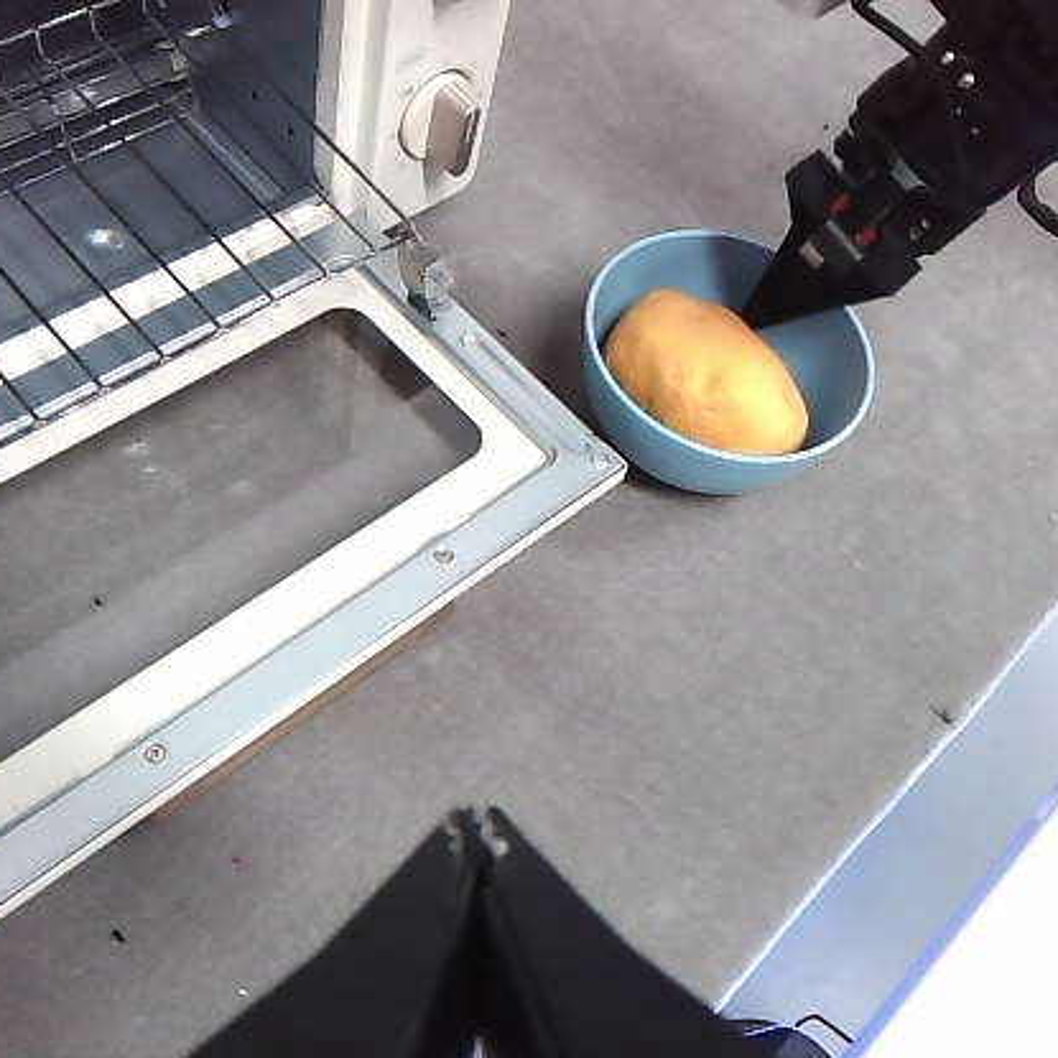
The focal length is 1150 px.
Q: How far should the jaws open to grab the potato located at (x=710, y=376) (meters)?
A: 0.050 meters.
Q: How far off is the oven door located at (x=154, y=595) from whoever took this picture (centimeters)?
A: 43.7 centimeters.
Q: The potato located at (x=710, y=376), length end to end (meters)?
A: 0.089 meters.
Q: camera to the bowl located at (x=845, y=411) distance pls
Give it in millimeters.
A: 466 millimeters.
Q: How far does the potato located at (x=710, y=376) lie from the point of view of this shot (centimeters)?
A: 45.5 centimeters.
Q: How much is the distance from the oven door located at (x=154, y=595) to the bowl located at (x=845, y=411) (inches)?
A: 11.1 inches.
